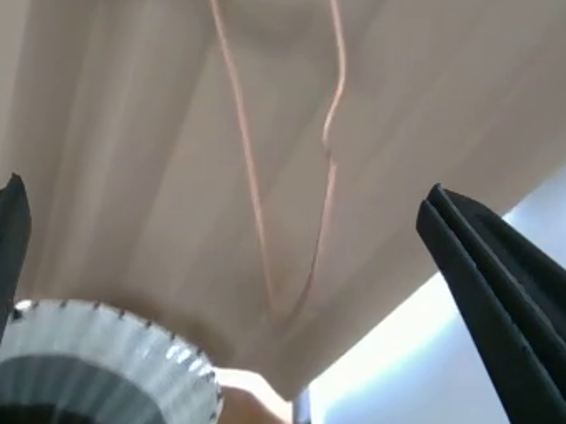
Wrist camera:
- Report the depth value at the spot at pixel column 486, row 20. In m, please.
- Its depth is about 0.714 m.
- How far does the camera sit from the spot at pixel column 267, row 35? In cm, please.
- Roughly 70.4 cm.
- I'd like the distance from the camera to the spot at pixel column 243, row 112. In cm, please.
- It's about 79.0 cm away.
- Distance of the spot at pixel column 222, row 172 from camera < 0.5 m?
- nope
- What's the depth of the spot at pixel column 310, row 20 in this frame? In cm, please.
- About 69.5 cm from the camera.
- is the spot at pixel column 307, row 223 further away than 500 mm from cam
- yep
